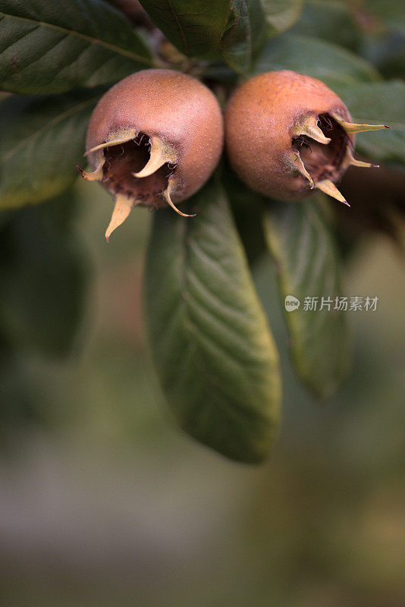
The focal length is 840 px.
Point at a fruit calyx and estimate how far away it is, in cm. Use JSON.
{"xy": [133, 173], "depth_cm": 19.5}
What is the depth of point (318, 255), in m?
0.255
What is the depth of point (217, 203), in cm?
23.4
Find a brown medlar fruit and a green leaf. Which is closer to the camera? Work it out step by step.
Brown medlar fruit: pixel (153, 140), depth ≈ 19.5 cm
Green leaf: pixel (211, 331), depth ≈ 24.1 cm
Depths: 19.5 < 24.1
Answer: brown medlar fruit
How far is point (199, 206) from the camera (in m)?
0.235
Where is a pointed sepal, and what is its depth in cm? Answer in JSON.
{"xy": [356, 127], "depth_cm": 19.7}
